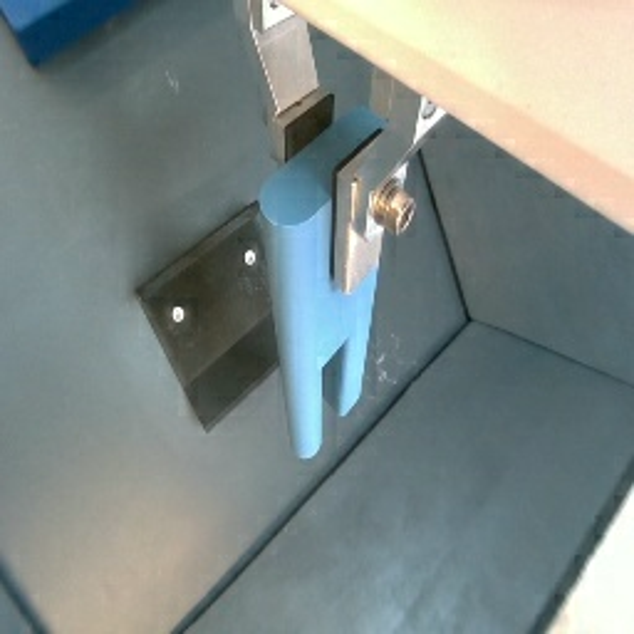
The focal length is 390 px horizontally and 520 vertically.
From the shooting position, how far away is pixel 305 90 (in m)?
0.132

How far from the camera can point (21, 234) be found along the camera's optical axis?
0.965 ft

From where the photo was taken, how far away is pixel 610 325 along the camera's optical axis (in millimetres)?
438

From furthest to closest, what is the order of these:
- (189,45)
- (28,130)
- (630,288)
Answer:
1. (630,288)
2. (189,45)
3. (28,130)

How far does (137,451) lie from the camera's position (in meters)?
0.339

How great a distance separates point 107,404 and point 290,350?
0.780ft

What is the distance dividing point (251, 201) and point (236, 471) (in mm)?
198

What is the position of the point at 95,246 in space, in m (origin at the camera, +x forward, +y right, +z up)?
(0.316, -0.177, 0.044)

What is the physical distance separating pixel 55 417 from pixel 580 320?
21.40 inches

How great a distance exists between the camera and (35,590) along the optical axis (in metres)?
0.310

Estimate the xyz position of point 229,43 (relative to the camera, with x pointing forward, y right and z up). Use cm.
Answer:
(35.5, -7.5, 19.0)

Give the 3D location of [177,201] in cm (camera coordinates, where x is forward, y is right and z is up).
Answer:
(34.2, -11.8, 7.7)

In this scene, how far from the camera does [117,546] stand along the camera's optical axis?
1.100 feet

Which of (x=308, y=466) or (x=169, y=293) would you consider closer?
(x=169, y=293)

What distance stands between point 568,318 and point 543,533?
0.617ft

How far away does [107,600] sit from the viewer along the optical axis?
0.334 meters

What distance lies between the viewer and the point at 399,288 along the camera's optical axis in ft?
1.489

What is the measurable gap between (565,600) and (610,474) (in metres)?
0.115

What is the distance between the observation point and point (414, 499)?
404mm

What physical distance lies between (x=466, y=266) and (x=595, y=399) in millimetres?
186

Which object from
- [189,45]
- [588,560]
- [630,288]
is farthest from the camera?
[630,288]

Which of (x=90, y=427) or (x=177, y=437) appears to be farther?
(x=177, y=437)

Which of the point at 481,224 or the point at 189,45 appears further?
the point at 481,224
